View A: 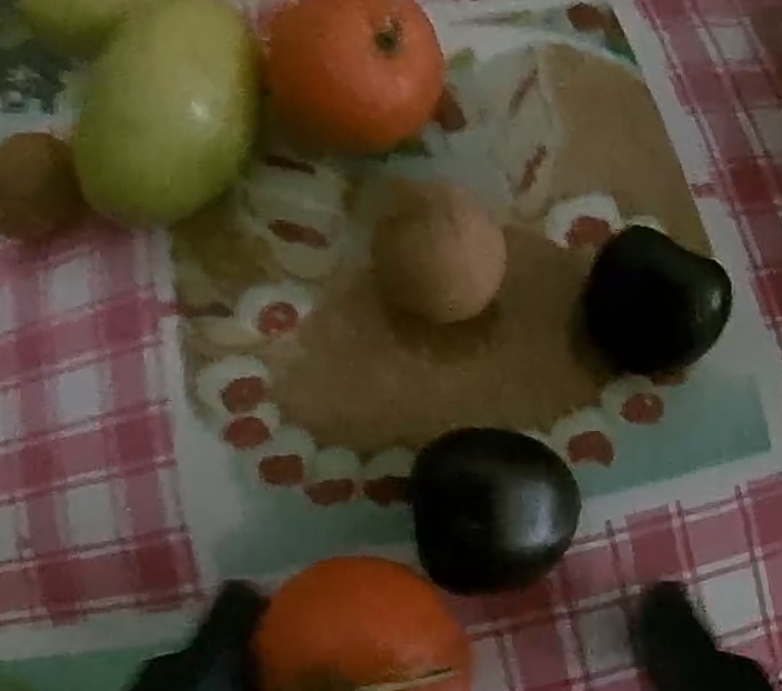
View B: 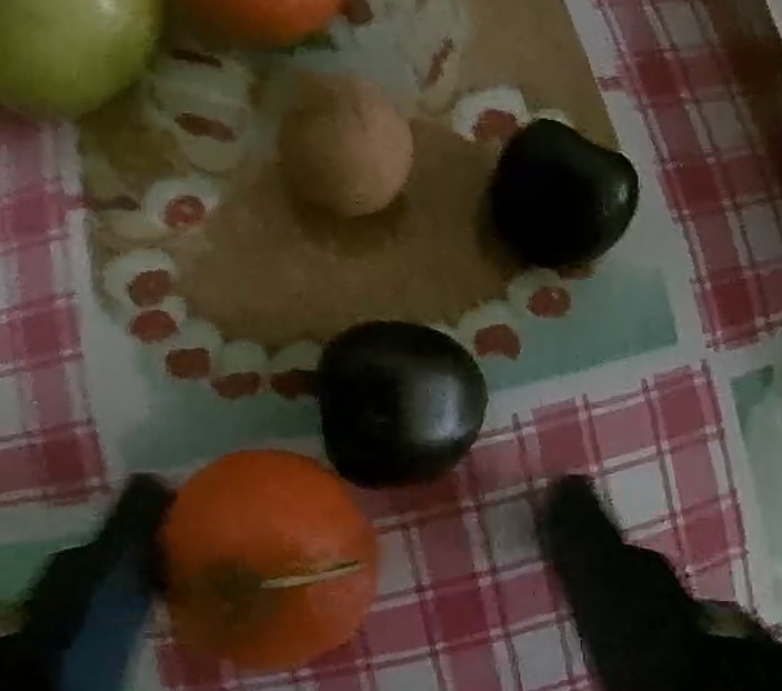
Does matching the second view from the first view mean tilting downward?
Yes.
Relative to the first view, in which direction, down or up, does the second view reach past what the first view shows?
Down.
